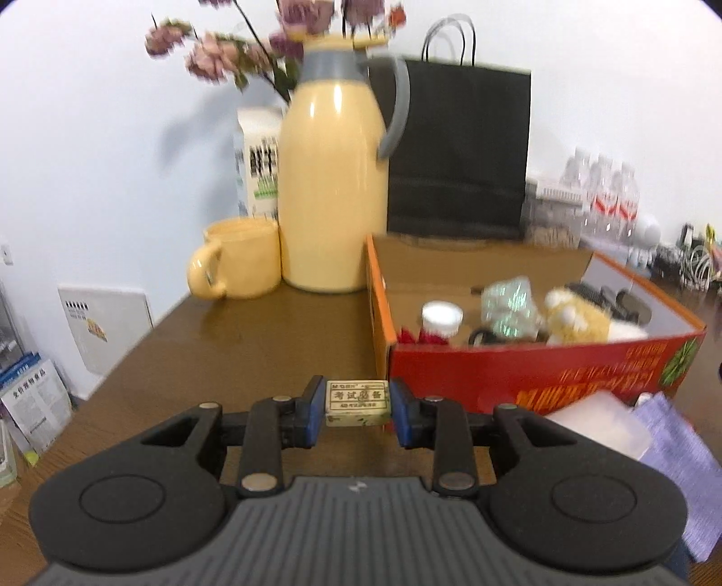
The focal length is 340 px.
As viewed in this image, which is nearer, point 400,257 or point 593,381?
point 593,381

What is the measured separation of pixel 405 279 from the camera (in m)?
0.41

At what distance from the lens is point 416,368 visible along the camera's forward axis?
185 millimetres

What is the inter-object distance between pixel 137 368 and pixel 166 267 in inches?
21.22

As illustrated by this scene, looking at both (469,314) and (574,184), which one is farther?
(574,184)

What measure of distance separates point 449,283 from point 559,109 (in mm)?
458

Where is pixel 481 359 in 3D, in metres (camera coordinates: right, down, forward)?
(0.070, 0.033, 0.183)

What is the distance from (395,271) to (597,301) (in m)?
0.23

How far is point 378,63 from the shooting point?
306 millimetres

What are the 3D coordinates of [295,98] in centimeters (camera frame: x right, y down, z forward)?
(-7.5, -23.7, 33.7)

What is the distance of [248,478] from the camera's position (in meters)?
0.06

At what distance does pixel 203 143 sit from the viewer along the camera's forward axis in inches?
22.86

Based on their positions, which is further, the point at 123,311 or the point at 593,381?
the point at 123,311

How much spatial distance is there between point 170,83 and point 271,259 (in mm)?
520

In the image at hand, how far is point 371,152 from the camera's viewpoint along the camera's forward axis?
1.145 ft

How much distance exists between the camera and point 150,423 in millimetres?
202

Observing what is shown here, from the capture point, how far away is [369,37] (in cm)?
29.8

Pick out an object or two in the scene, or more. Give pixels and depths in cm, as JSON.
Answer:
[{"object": "eraser", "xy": [357, 402], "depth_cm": 13.2}, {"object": "table", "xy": [270, 342], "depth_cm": 30.9}]
